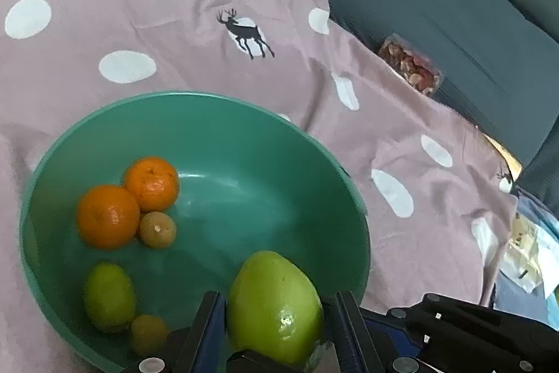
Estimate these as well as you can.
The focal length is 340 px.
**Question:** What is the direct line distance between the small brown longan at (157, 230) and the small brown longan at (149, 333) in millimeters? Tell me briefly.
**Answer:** They're about 73 millimeters apart.

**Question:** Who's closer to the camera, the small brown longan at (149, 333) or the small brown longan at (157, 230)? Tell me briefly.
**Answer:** The closer one is the small brown longan at (149, 333).

